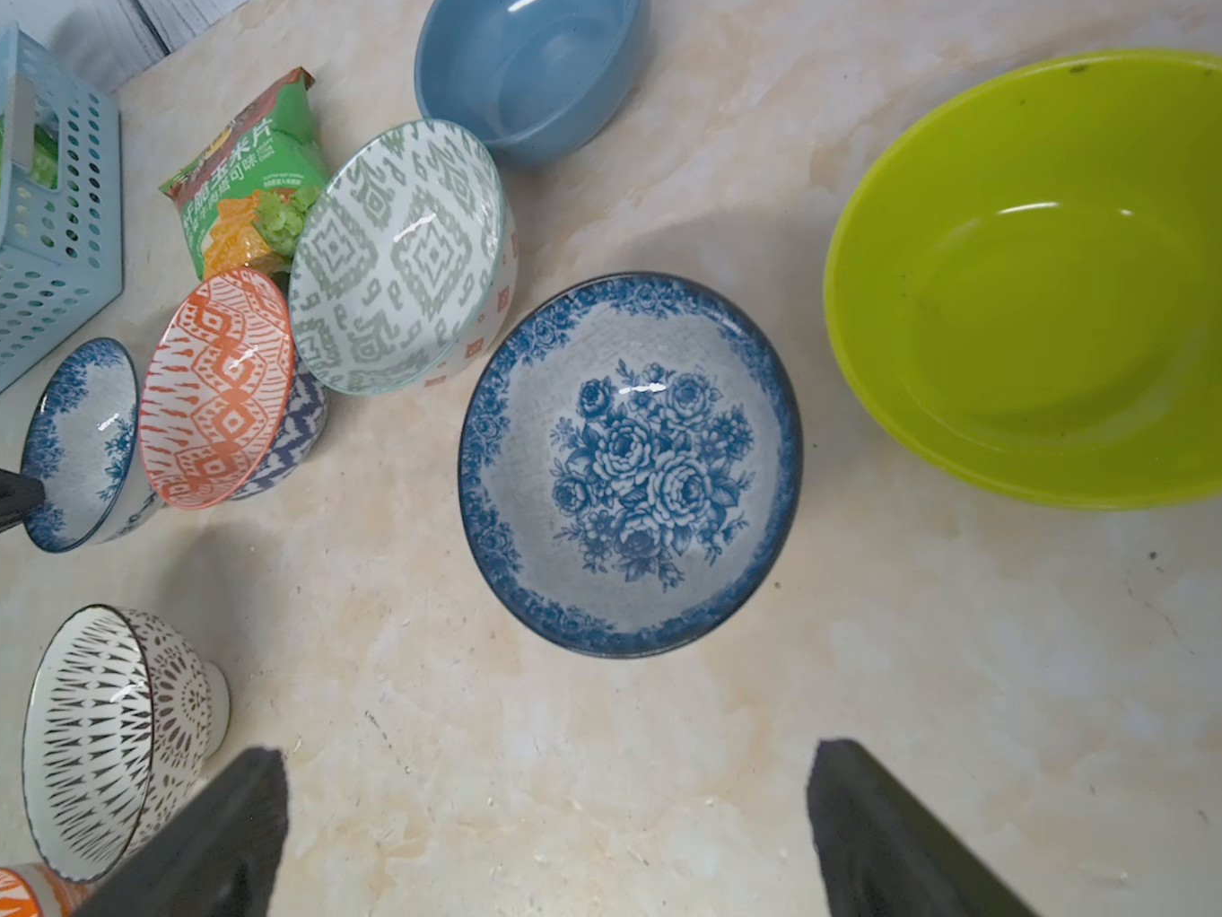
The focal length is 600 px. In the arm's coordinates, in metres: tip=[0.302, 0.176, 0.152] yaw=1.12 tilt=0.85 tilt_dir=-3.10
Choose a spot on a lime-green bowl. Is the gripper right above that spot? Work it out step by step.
Lime-green bowl: at (1111, 278)
Where the gripper would land: (727, 654)
Error right in the picture ≈ 0.119 m
Error up in the picture ≈ 0.105 m
Picture right, in the arm's axes = (cos(yaw), sin(yaw)) = (cos(1.12), sin(1.12)) = (0.436, 0.900)
Picture up, in the arm's axes = (-sin(yaw), cos(yaw)) = (-0.900, 0.436)
Move = error right * picture right + error up * picture up = 0.119 * (0.436, 0.900) + 0.105 * (-0.900, 0.436) = (-0.043, 0.153) m
Target = tip + move = (0.302, 0.176) + (-0.043, 0.153) = (0.259, 0.329) m
Distance to move = sqrt((-0.043)^2 + 0.153^2) = 0.159 m
Lined up (within 0.02 m)? 0.159 >= 0.02, so no
